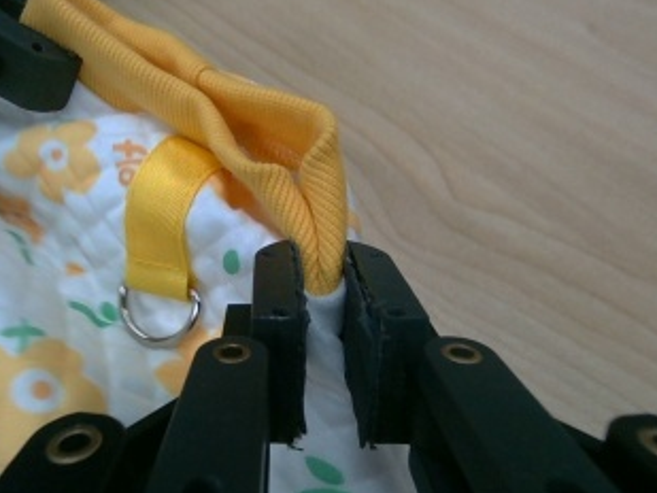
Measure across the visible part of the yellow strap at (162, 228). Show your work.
Physical size ≈ 3.6 cm
Endpoints: (148, 292), (183, 139)
Size in pixels = √((183 − 148)² + (292 − 139)²) = 157 px
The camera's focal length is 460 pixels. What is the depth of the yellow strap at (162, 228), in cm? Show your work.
Distance = focal length × physical size / size in pixels = 460 × 3.6 / 157 = 10.5 cm
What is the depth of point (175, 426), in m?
0.053
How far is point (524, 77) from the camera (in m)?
0.187
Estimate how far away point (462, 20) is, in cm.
21.1
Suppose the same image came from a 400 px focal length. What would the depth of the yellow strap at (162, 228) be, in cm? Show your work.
Distance = focal length × physical size / size in pixels = 400 × 3.6 / 157 = 9.2 cm
